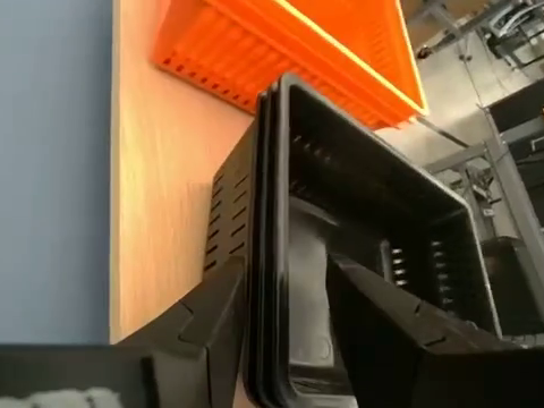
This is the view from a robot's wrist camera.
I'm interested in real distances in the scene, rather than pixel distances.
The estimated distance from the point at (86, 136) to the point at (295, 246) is 131mm.
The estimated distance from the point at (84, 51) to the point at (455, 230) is 244mm.
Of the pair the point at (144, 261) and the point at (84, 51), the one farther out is the point at (84, 51).
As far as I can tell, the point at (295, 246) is 190mm from the camera.
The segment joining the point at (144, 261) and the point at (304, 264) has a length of 81mm.
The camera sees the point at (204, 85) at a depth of 199mm.
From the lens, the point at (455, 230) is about 218mm away.
